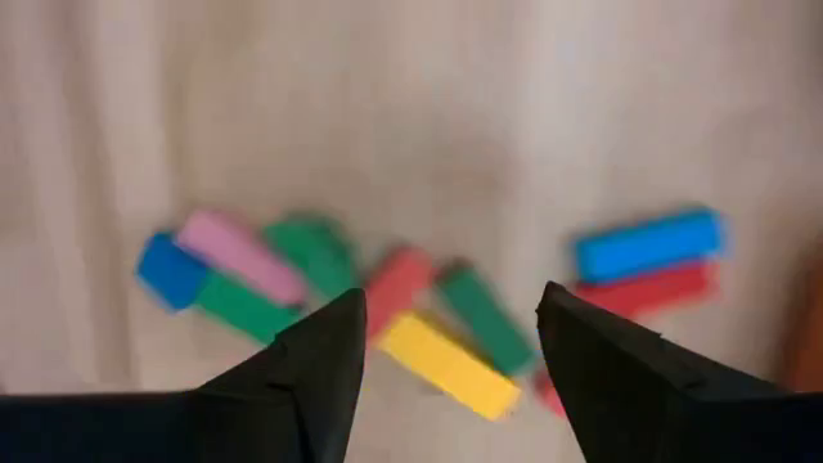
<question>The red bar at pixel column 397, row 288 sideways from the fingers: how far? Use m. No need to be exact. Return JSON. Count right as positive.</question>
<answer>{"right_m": -0.02}</answer>
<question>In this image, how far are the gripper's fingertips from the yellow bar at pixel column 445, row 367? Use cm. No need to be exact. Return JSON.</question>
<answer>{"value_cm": 16}</answer>
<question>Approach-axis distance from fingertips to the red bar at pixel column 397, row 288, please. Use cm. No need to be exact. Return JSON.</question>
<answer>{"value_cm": 12}</answer>
